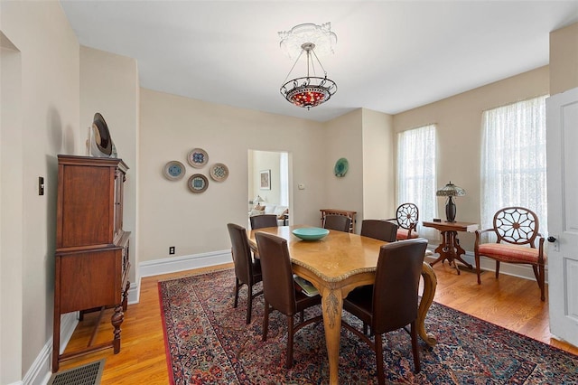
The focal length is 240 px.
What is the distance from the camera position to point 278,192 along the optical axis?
736 cm

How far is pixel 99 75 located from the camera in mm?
2660

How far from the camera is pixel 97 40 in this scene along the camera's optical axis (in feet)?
8.08

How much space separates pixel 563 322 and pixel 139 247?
469 centimetres

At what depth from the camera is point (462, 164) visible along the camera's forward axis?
3.85 m

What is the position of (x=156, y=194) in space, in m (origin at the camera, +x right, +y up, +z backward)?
(-2.02, -0.03, -3.70)

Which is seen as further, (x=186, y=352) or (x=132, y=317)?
(x=132, y=317)

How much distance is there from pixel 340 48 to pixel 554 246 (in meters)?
2.66

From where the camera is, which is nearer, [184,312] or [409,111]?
[184,312]

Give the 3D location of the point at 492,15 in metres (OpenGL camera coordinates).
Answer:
(1.78, 1.54, -2.12)

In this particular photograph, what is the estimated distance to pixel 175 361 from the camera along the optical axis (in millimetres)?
1771

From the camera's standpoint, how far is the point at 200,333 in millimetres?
2113

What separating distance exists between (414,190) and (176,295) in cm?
420

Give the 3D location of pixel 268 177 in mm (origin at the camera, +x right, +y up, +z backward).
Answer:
(-651, 477, -7770)

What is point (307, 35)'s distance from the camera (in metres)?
2.07

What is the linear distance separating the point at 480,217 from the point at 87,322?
5.09 meters

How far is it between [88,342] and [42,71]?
2072 mm

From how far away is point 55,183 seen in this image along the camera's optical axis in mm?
1884

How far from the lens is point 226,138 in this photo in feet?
14.0

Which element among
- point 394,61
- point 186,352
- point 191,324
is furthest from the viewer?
point 394,61

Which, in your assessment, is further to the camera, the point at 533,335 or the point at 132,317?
the point at 132,317

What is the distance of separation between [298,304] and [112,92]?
117 inches

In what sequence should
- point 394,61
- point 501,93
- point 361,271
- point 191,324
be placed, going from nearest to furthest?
1. point 361,271
2. point 191,324
3. point 394,61
4. point 501,93
